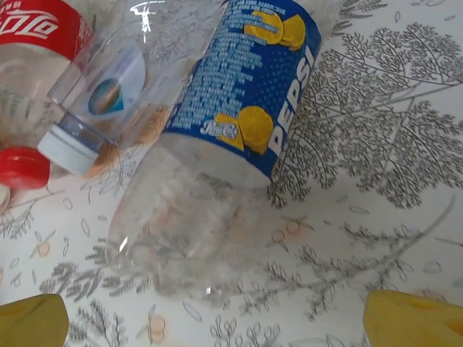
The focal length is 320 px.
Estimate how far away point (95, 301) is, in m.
0.188
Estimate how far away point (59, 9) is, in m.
0.212
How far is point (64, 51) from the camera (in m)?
0.207
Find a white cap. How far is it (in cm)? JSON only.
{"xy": [59, 145], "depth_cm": 18.0}
